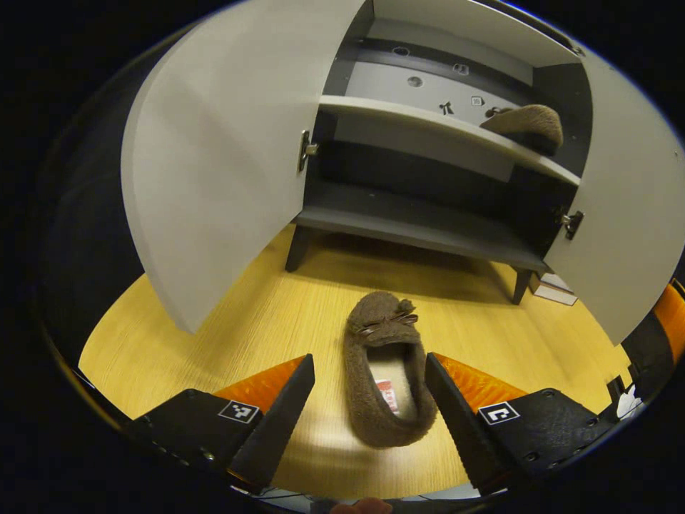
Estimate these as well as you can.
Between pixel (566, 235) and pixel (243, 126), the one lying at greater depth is pixel (566, 235).
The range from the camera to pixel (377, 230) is 0.270 metres.
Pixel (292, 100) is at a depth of 0.159 metres.
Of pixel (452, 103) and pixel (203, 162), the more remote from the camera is pixel (452, 103).
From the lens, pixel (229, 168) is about 0.121 metres away.
